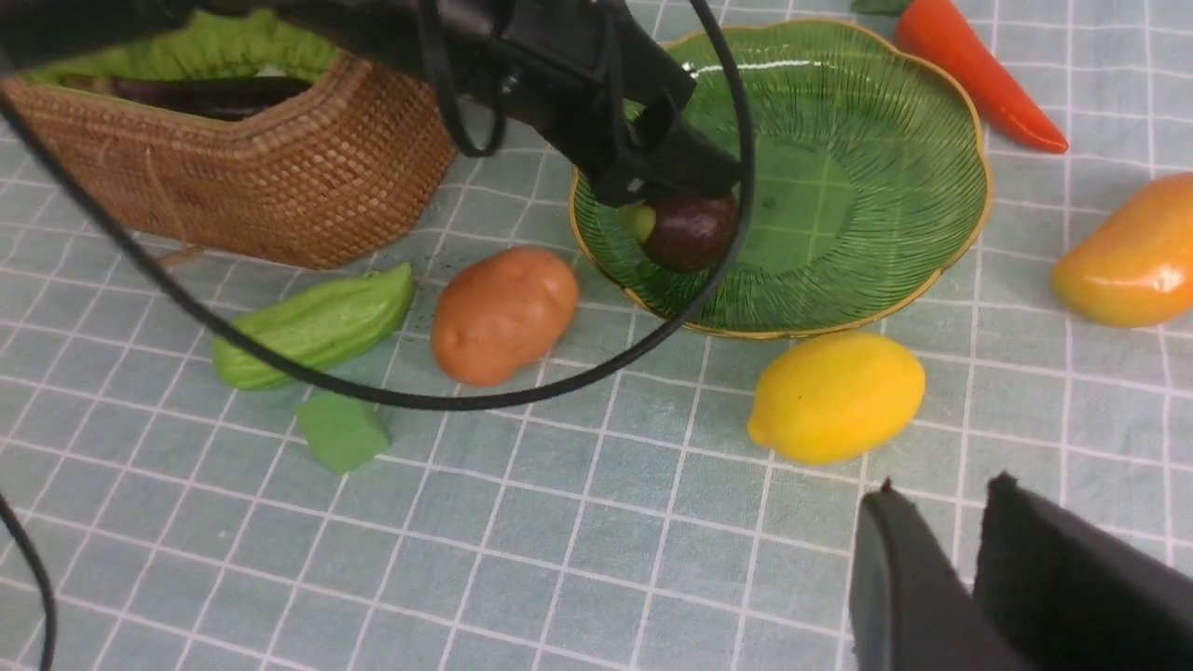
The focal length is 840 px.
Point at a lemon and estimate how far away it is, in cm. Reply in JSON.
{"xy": [839, 394], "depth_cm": 40.6}
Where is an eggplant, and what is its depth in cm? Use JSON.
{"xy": [229, 99], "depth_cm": 58.4}
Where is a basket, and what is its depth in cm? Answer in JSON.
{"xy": [295, 187], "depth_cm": 49.5}
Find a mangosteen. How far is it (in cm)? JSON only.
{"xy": [681, 226], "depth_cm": 48.4}
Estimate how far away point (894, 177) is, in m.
0.539
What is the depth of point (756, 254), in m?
0.528
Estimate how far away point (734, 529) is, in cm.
44.4
